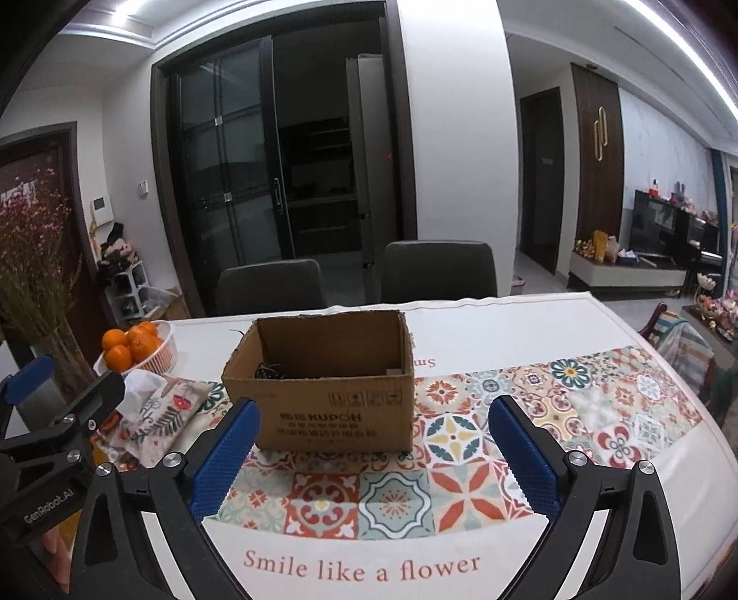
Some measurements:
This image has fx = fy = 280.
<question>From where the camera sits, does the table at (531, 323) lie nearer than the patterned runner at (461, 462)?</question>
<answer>no</answer>
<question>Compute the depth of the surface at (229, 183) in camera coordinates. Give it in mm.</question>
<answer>1416 mm</answer>
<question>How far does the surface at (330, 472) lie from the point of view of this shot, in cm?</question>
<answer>34.8 cm</answer>
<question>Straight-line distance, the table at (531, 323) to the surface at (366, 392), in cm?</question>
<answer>50.9 cm</answer>
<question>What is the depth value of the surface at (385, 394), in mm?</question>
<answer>305 mm</answer>
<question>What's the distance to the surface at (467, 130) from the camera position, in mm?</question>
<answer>1182 mm</answer>
